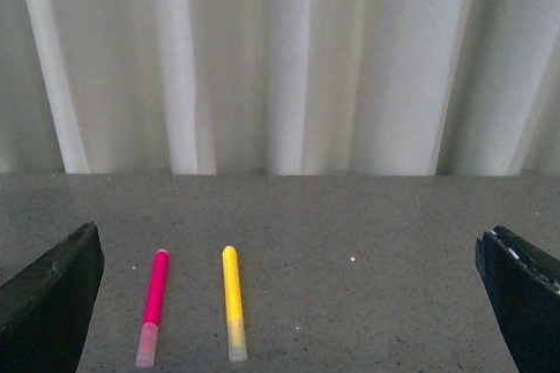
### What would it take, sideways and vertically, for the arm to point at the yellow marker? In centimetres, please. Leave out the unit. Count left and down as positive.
2.0, 29.4

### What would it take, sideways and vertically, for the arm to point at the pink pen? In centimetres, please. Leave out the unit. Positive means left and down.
9.8, 29.5

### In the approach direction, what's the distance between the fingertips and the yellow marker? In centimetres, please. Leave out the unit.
23.6

